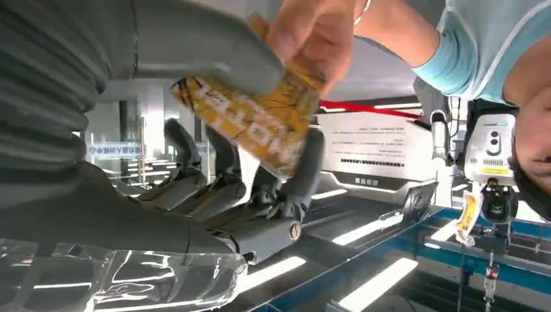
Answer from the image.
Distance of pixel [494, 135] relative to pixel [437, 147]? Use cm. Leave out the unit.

31

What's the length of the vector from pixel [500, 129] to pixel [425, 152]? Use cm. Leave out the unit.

546

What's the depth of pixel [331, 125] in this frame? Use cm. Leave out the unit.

798

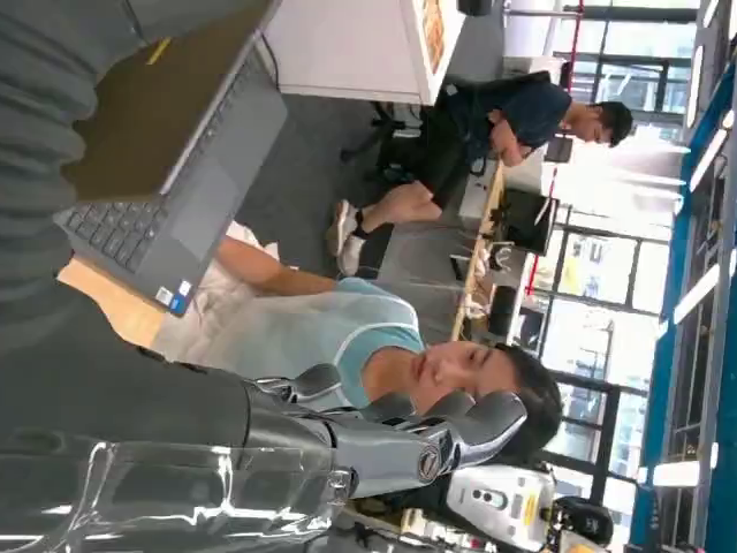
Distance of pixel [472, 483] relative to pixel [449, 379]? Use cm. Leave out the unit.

121

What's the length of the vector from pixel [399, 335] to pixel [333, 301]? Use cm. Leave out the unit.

15

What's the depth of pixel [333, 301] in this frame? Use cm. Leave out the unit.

100

